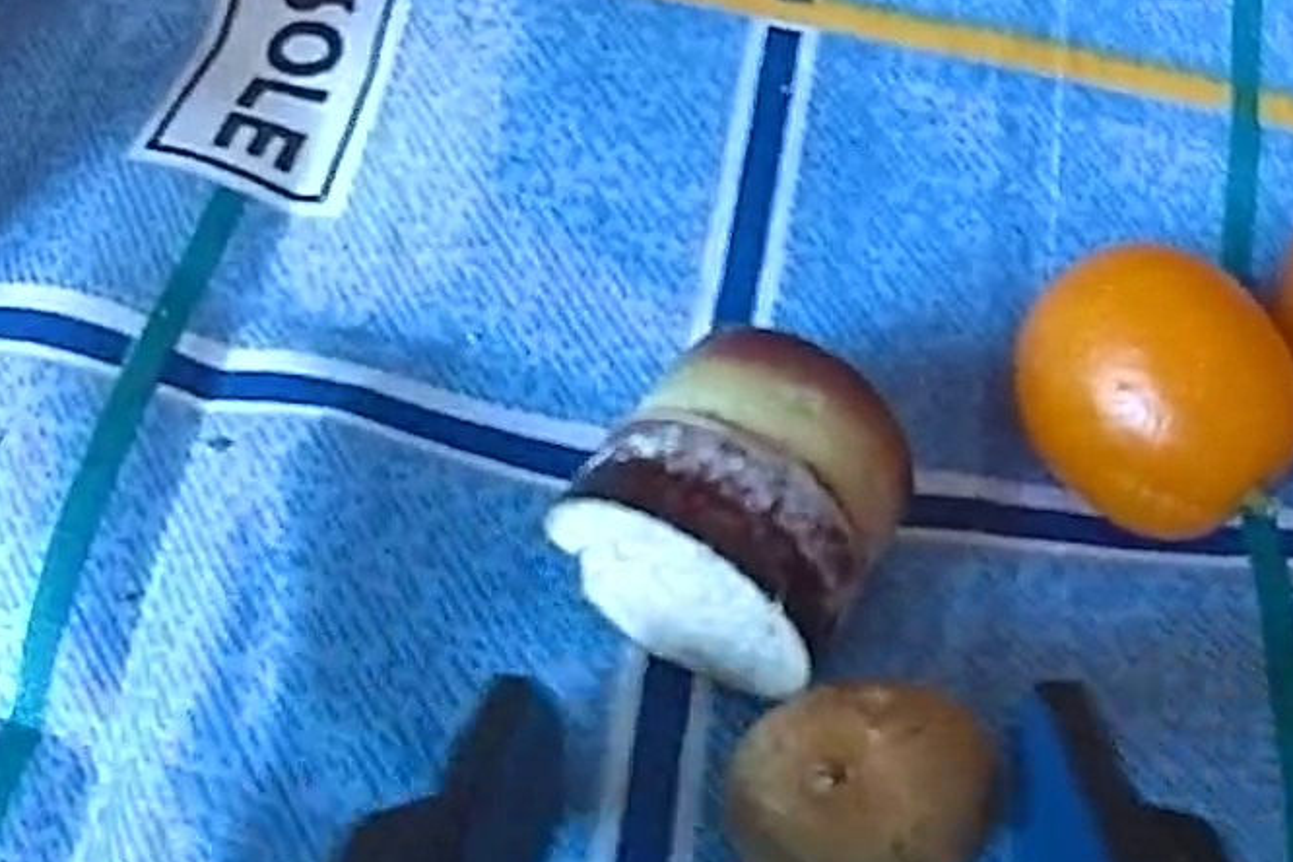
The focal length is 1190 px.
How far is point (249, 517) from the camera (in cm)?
13.1
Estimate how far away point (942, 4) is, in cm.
18.5
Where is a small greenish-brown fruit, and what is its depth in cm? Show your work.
Position in the image: (855, 804)
Endpoints: (725, 802), (994, 802)
Size in pixels = 994 - 725 = 269 px
Real size: about 2.6 cm
Distance from the camera = focal length * real size / size in pixels = 1190 * 2.6 / 269 = 11.5 cm
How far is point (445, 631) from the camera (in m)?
0.128
